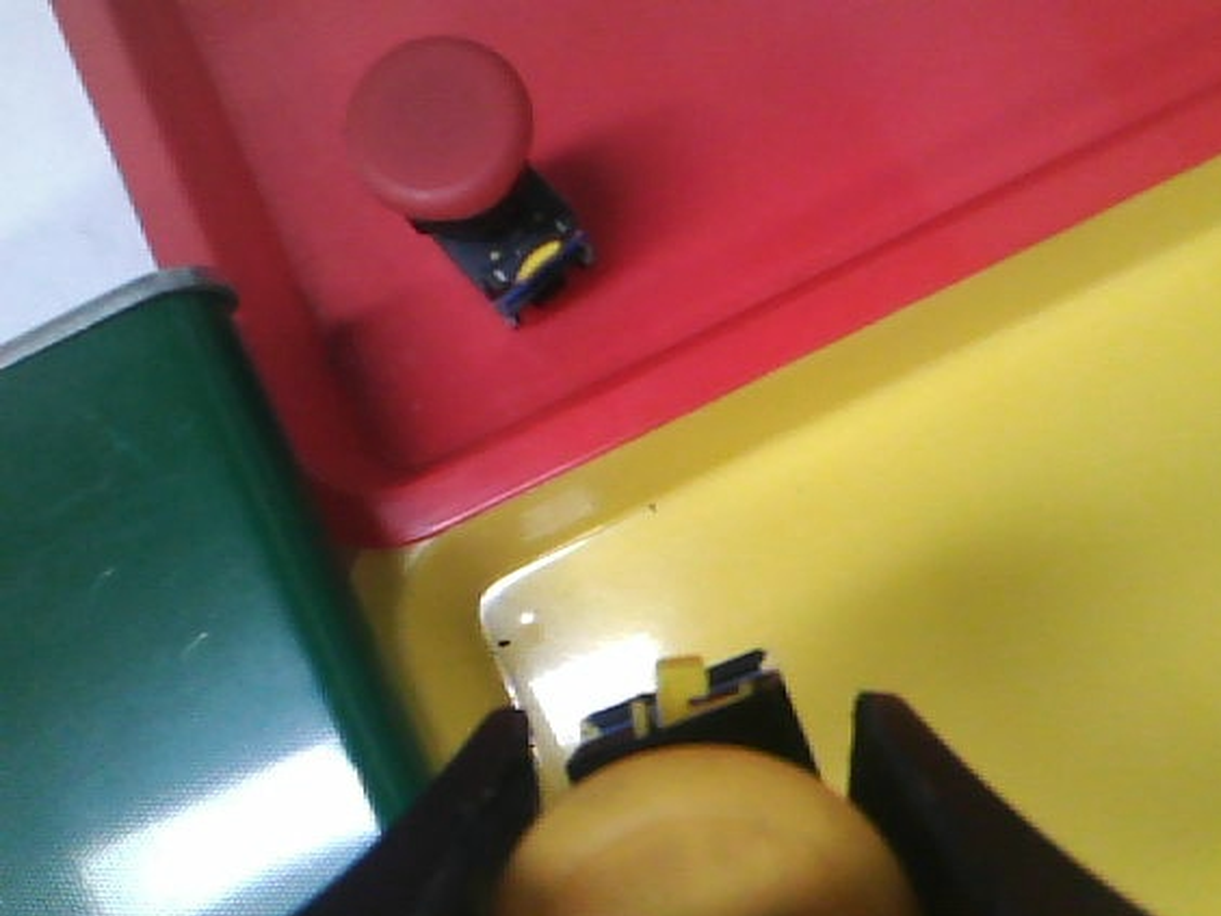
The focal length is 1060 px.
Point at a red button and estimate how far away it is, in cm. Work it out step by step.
Pixel: (440, 118)
Opposite edges: (376, 194), (506, 64)
Apparent size = sqrt((506 - 376)^2 + (194 - 64)^2) = 184 px
Actual size ≈ 3.7 cm
Depth = focal length * actual size / apparent size = 1060 * 3.7 / 184 = 21.3 cm
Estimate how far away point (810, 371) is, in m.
0.257
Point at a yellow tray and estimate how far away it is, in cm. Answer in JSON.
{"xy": [1066, 507], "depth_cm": 27.5}
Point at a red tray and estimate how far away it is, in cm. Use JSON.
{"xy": [782, 167], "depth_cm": 29.0}
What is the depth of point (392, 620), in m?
0.241
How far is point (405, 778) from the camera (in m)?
0.209
